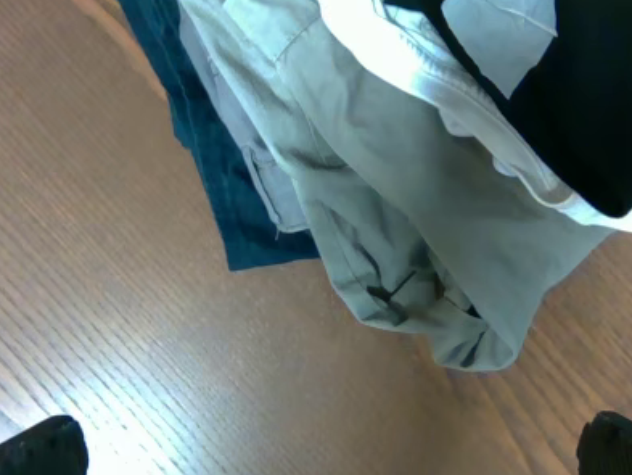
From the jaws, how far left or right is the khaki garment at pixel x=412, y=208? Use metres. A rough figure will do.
0.04 metres to the right
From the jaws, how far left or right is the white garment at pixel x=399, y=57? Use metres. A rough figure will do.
0.03 metres to the right
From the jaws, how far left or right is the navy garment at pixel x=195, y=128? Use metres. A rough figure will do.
0.08 metres to the left
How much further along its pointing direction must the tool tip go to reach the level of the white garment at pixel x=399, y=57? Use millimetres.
178 millimetres
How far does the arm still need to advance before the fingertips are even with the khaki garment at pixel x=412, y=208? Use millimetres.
154 millimetres
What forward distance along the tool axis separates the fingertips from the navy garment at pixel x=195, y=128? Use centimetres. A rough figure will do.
24 centimetres
